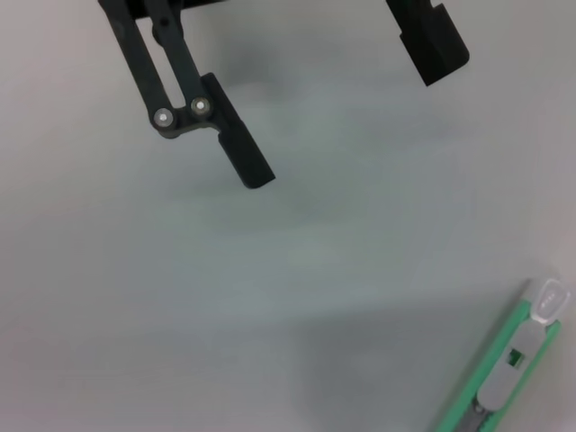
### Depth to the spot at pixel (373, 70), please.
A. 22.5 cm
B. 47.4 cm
A

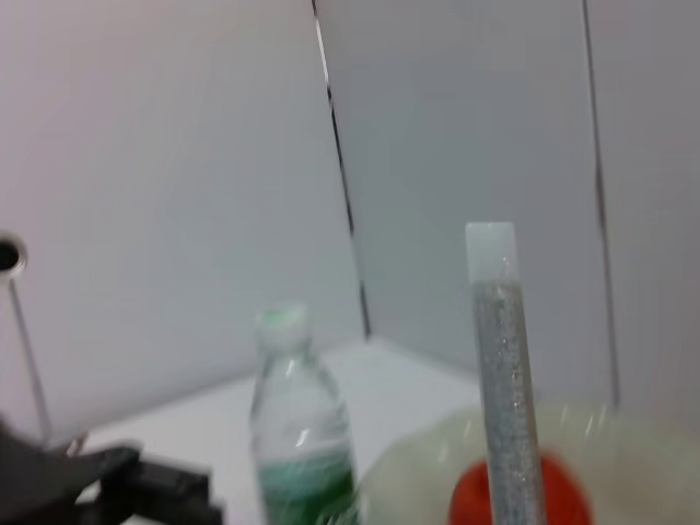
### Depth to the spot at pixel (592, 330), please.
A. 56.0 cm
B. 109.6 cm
A

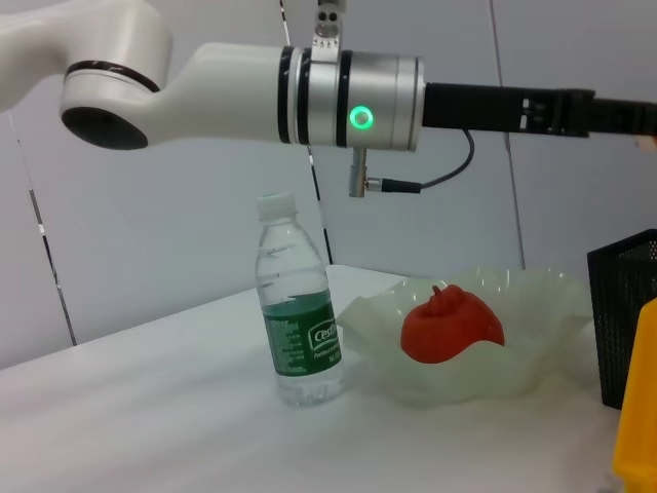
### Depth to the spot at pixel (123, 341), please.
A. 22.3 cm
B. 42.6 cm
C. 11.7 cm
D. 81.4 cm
D

